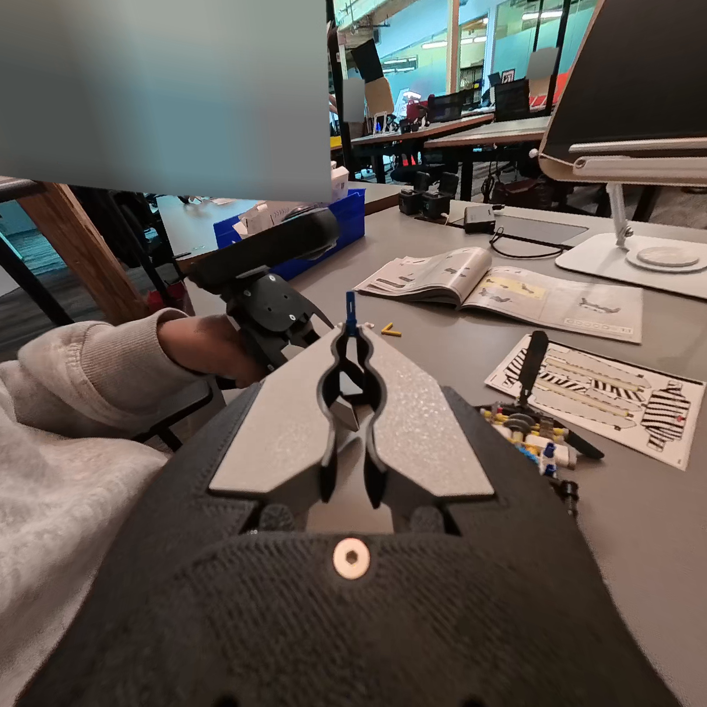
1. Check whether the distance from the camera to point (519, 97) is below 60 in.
No.
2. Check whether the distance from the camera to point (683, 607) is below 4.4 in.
No.
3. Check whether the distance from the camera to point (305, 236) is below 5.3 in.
No.
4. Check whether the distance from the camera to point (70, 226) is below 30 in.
No.
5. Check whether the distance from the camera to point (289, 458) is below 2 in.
No.
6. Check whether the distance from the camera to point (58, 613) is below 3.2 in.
No.
